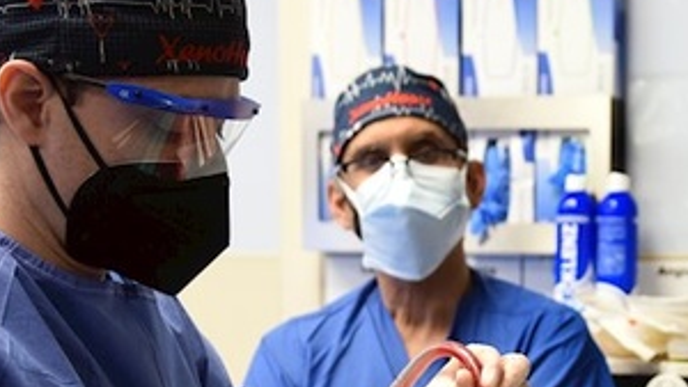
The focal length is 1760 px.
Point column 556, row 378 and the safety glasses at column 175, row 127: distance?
Around 77 cm.
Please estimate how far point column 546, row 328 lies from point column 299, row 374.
Close to 28 cm.
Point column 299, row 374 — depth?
That's 193 cm.
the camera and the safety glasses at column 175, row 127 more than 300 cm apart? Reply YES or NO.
NO.
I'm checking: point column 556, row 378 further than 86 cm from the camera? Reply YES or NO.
YES.
